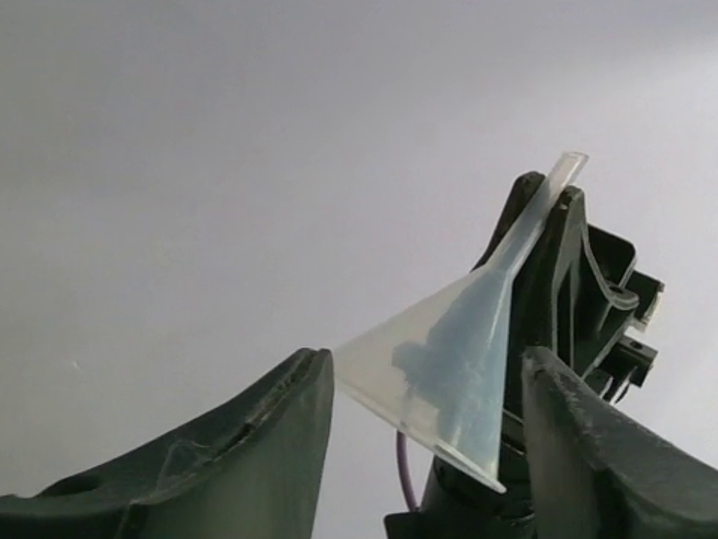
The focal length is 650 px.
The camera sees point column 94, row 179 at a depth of 58.2 cm.
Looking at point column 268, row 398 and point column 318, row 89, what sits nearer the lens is point column 268, row 398.
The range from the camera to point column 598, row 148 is 65.5 cm.
